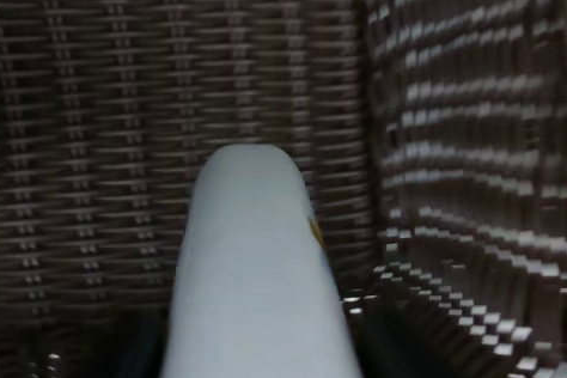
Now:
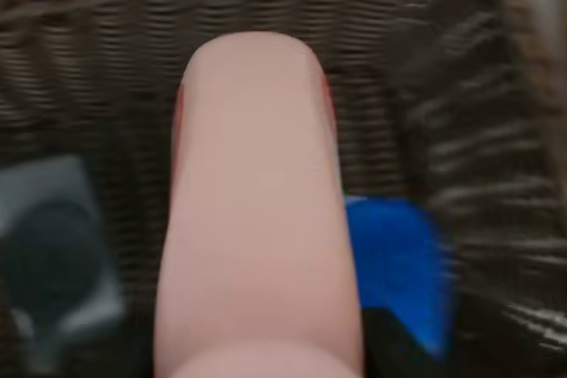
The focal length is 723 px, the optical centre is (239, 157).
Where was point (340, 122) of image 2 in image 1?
[290, 40]
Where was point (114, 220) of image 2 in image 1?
out of view
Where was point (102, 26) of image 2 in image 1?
out of view
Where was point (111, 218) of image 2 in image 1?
out of view
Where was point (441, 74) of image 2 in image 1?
out of view
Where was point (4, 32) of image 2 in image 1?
out of view
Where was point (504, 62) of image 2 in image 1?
out of view
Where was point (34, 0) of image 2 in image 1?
out of view
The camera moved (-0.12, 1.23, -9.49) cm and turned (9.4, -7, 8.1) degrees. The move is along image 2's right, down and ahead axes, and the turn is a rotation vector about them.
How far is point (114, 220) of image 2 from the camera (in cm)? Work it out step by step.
In image 1: out of view, so can't triangulate
Estimated depth ≈ 34.7 cm
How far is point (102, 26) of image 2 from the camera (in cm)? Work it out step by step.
In image 1: out of view, so can't triangulate
Estimated depth ≈ 29.0 cm
